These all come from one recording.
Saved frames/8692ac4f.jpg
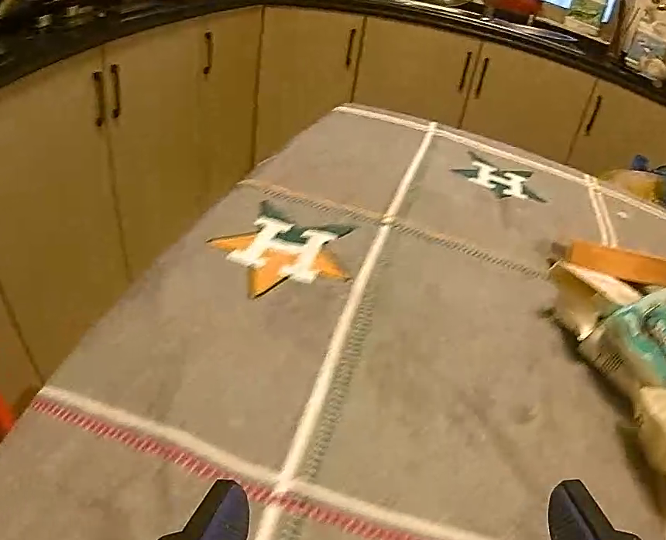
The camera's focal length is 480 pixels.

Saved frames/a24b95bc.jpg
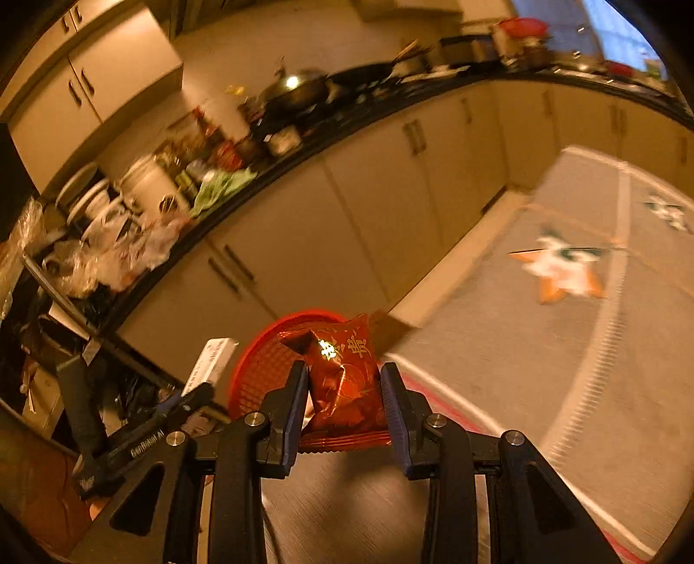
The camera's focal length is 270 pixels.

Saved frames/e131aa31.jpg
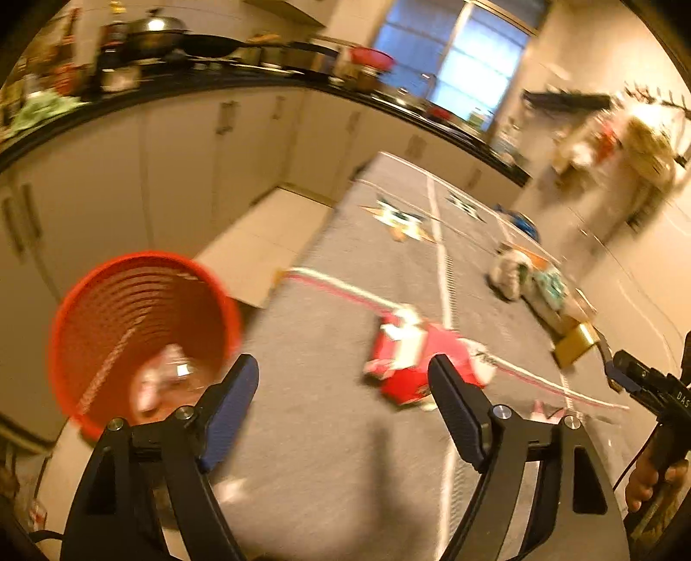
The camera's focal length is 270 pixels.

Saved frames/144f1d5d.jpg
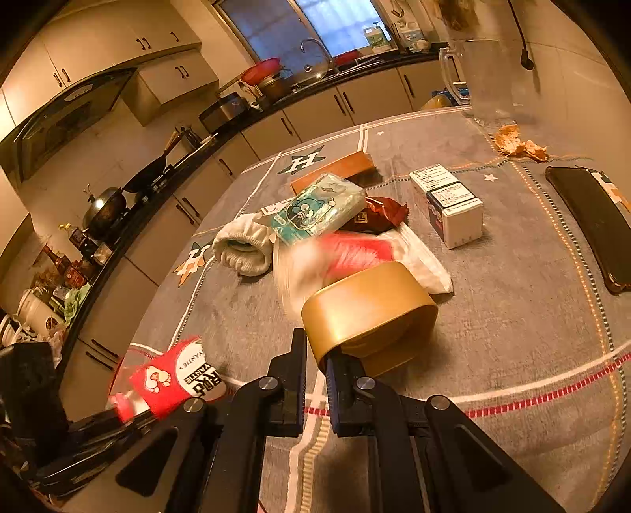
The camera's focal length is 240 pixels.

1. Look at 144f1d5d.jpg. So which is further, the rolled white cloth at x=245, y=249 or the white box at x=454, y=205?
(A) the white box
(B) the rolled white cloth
(B) the rolled white cloth
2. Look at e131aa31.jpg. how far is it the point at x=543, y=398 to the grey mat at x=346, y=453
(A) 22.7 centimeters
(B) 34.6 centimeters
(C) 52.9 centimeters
(A) 22.7 centimeters
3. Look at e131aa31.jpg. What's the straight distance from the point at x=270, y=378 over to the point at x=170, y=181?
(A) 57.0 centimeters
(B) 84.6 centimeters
(B) 84.6 centimeters
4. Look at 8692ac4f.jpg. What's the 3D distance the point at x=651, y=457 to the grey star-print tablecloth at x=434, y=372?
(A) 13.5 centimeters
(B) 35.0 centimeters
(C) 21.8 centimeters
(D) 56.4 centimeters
(A) 13.5 centimeters
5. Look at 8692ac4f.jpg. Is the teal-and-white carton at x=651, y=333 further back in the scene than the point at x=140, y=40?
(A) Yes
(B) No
(B) No
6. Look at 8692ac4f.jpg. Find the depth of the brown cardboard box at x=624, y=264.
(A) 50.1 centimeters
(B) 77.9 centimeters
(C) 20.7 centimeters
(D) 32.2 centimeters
(D) 32.2 centimeters
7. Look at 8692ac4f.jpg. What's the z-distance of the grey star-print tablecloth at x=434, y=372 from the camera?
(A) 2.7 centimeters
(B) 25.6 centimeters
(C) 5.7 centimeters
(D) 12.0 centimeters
(B) 25.6 centimeters
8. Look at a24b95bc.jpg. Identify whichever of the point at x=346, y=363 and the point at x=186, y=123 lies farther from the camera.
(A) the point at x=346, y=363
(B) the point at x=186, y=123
(B) the point at x=186, y=123
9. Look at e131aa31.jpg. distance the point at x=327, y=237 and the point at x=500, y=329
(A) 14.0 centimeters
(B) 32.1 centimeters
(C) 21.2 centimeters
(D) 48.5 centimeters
(C) 21.2 centimeters
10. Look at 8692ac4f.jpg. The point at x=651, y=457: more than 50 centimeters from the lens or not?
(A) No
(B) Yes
(A) No
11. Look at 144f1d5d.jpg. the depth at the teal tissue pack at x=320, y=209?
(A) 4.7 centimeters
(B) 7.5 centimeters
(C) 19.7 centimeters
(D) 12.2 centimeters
(C) 19.7 centimeters
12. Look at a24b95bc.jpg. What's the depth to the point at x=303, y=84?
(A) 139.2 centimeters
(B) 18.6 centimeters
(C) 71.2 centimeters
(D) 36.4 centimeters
(C) 71.2 centimeters
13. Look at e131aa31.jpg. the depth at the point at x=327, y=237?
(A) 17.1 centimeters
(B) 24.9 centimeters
(B) 24.9 centimeters
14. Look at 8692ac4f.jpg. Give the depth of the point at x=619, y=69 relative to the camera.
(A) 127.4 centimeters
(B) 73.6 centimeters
(A) 127.4 centimeters
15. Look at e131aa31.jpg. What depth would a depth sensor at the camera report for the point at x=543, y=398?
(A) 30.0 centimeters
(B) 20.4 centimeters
(B) 20.4 centimeters
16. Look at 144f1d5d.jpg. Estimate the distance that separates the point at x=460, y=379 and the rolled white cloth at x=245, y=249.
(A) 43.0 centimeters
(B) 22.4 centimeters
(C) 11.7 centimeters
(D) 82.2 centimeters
(B) 22.4 centimeters
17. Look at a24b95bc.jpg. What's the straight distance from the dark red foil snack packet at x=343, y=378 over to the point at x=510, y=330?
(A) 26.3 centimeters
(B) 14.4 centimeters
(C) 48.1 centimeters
(B) 14.4 centimeters
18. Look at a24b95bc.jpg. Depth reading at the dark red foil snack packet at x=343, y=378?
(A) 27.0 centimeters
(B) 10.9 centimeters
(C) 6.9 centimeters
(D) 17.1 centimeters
(B) 10.9 centimeters
